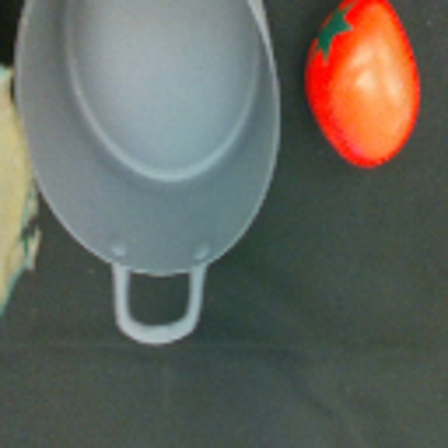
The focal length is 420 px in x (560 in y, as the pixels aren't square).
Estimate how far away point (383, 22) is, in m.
0.20
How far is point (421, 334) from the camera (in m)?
0.33
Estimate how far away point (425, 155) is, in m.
0.28
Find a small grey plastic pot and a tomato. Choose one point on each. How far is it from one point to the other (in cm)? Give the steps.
Small grey plastic pot: at (152, 127), depth ≈ 26.1 cm
Tomato: at (362, 78), depth ≈ 20.5 cm
Offset in the image plane ≈ 11.0 cm
Depth offset = 26.1 - 20.5 = 5.6 cm
Straight-line distance = sqrt(offset in the image plane^2 + depth offset^2) = sqrt(11.0^2 + 5.6^2) = 12.3 cm
